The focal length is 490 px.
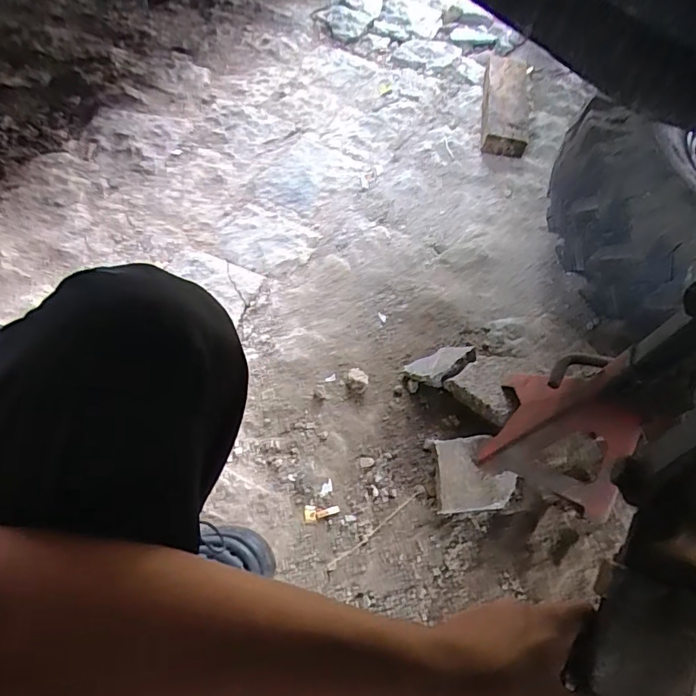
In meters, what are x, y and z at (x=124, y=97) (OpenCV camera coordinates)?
(-0.481, -0.539, 1.058)

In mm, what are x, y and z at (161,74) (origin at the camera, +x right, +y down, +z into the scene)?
(-441, -647, 1161)

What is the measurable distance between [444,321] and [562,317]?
0.207 m

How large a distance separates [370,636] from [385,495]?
420 millimetres

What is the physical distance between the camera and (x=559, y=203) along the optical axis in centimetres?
86.8

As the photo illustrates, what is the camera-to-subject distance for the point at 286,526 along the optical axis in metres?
0.652

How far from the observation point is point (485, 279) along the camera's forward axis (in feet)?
3.040

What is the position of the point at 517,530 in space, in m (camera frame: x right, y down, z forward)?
(0.223, 0.240, 0.645)

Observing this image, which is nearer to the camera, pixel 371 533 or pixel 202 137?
pixel 371 533

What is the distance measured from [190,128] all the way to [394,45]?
0.607 m

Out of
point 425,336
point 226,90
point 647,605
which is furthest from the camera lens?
point 226,90

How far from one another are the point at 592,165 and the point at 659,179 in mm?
95

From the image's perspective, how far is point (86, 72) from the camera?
1081mm

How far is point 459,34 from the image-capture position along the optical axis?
1.332 meters

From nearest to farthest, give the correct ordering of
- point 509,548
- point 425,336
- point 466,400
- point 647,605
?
point 647,605 → point 509,548 → point 466,400 → point 425,336

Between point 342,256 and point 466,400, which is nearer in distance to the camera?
point 466,400

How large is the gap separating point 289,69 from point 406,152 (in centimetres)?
37.8

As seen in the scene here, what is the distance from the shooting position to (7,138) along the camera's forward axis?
102.3 centimetres

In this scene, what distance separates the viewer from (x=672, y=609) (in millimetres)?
320

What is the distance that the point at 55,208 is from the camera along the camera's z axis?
3.045 feet

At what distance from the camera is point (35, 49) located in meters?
1.094

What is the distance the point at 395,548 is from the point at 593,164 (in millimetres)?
639
